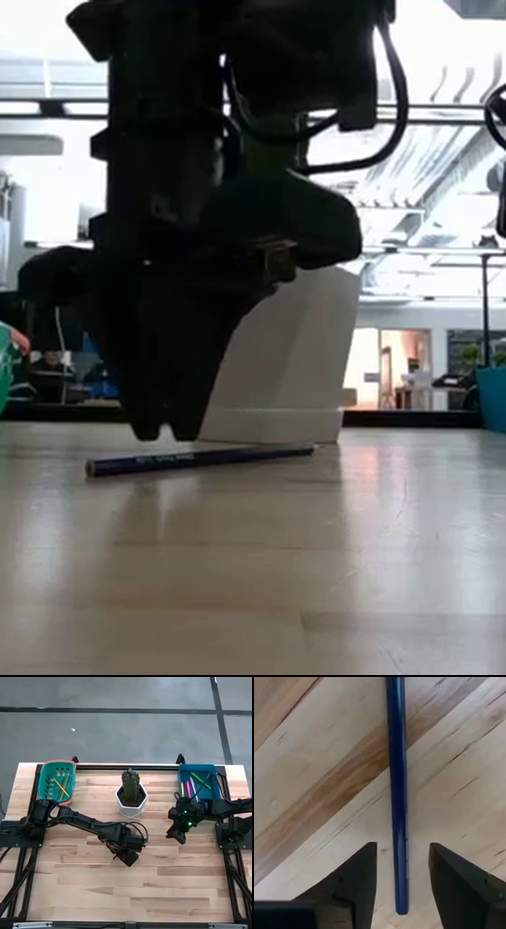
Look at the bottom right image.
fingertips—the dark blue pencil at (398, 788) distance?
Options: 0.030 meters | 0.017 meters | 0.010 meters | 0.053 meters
0.030 meters
